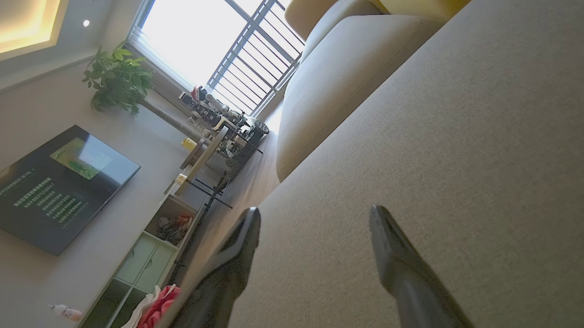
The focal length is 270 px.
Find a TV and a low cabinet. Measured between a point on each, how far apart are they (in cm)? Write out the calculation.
TV: pixel (46, 191), depth ~ 220.4 cm
Low cabinet: pixel (139, 268), depth ~ 207.9 cm
Gap in the image plane ~ 107.5 cm
Depth gap = 220.4 - 207.9 = 12.5 cm
Total distance = sqrt(gap in the image plane**2 + depth gap**2) = sqrt(107.5**2 + 12.5**2) = 108.2 cm
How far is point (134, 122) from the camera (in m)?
3.286
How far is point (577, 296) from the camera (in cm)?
12.5
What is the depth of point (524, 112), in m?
0.191
